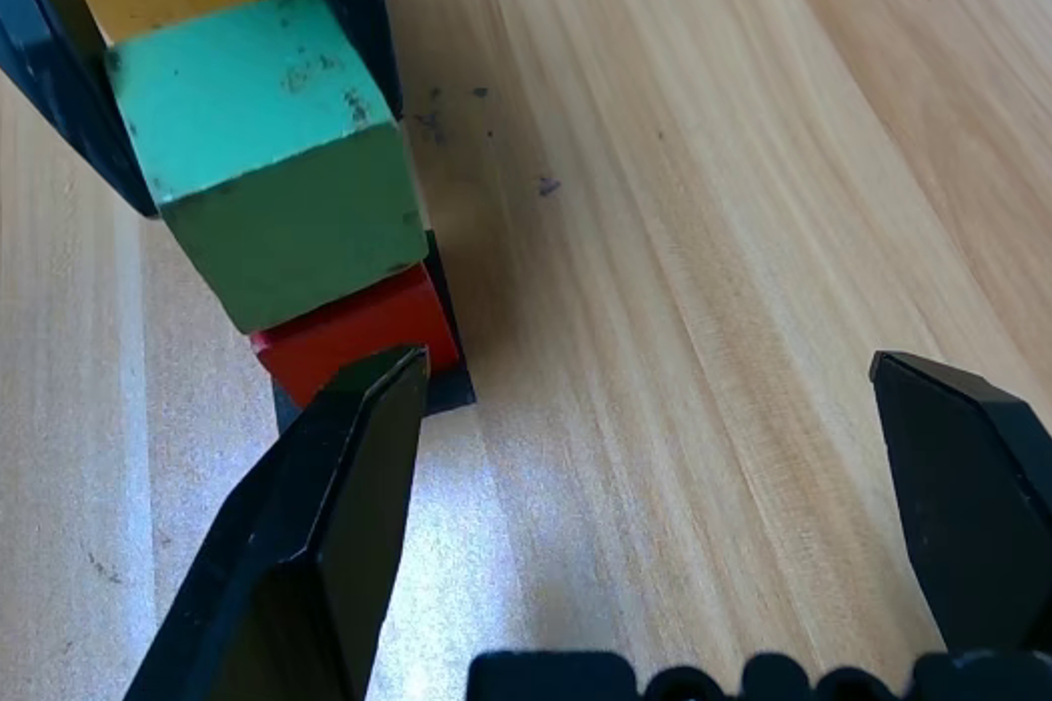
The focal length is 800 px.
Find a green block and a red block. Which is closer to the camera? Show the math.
Green block: pixel (257, 137), depth ≈ 13.0 cm
Red block: pixel (355, 331), depth ≈ 17.1 cm
Comparison: 13.0 < 17.1
Closer: green block
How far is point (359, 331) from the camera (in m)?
0.172
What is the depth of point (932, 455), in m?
0.109
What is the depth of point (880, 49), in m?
0.259
